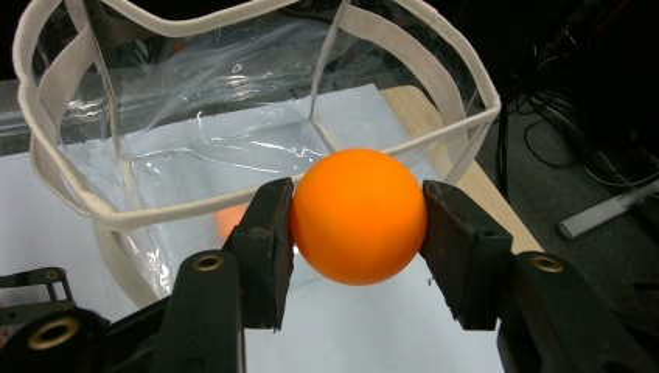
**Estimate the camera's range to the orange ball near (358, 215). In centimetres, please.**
Close to 8.5 cm.

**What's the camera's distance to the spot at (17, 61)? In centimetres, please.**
I'd say 15.9 cm.

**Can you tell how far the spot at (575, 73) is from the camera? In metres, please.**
The spot at (575, 73) sits about 1.619 m away.

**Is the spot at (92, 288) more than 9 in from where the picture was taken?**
yes

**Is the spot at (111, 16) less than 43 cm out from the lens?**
yes

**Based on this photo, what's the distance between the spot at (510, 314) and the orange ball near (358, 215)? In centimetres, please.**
They're about 3.9 cm apart.

